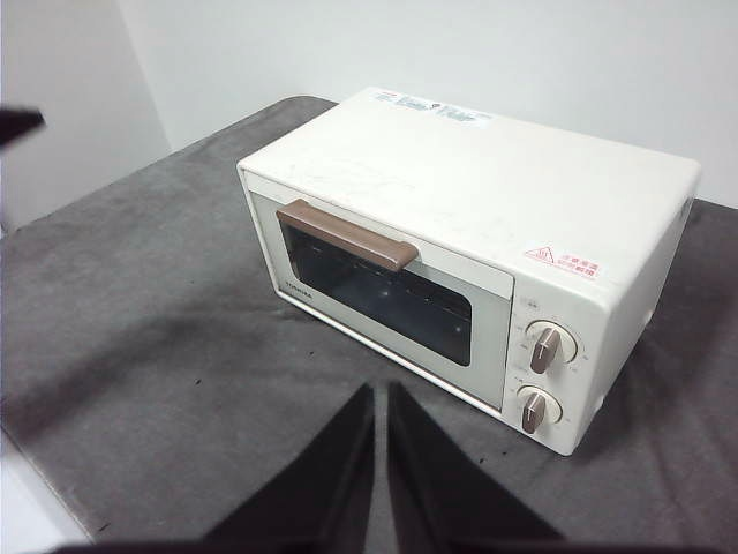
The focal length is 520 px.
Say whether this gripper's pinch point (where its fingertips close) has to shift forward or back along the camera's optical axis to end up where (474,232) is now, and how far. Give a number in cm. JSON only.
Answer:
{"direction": "forward", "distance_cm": 26.5}

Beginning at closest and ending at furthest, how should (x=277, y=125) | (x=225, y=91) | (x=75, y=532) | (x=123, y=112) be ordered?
(x=75, y=532) < (x=277, y=125) < (x=225, y=91) < (x=123, y=112)

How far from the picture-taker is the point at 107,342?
621 mm

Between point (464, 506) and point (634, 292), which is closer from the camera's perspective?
point (464, 506)

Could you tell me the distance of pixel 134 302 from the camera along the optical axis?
0.670 m

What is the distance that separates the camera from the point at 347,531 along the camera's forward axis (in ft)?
0.278

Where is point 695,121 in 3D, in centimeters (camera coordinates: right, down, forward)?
(40.9, -19.8, 67.2)

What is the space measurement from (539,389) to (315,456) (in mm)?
349

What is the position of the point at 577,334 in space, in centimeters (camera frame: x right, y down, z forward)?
(13.2, 3.9, 34.7)

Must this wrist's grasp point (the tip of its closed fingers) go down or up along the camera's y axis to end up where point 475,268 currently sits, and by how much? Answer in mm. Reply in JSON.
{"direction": "up", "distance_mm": 35}

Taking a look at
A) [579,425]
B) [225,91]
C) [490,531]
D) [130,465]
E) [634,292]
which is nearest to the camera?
[490,531]

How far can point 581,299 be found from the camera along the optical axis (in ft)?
1.085

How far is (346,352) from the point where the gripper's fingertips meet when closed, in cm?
45.8

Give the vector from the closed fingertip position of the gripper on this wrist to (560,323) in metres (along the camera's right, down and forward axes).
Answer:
(0.122, 0.003, 0.227)

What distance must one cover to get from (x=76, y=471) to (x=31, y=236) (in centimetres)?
47.2

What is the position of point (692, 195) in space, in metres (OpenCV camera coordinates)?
(0.256, -0.065, 0.426)

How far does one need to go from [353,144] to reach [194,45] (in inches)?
37.76

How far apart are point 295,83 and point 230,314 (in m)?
0.657

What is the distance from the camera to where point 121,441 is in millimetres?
516

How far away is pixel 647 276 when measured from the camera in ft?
1.257

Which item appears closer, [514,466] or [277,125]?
[514,466]

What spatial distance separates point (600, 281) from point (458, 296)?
10.9 cm

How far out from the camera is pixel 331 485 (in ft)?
0.257

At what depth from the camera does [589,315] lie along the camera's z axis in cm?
33.3

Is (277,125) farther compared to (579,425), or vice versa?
(277,125)

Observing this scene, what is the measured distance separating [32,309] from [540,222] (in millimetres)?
643

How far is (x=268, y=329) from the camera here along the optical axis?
0.613 metres
